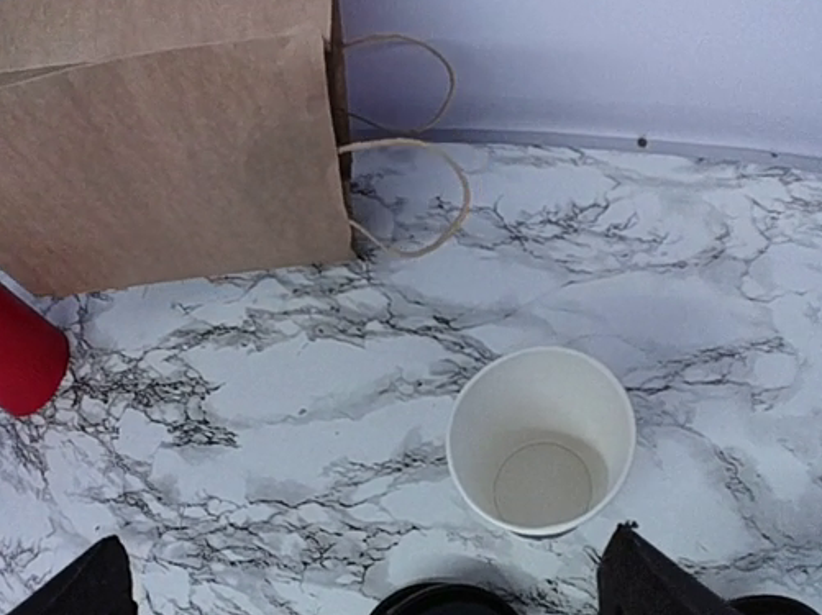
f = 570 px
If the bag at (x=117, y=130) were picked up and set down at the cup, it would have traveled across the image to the right.
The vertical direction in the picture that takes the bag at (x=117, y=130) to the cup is down.
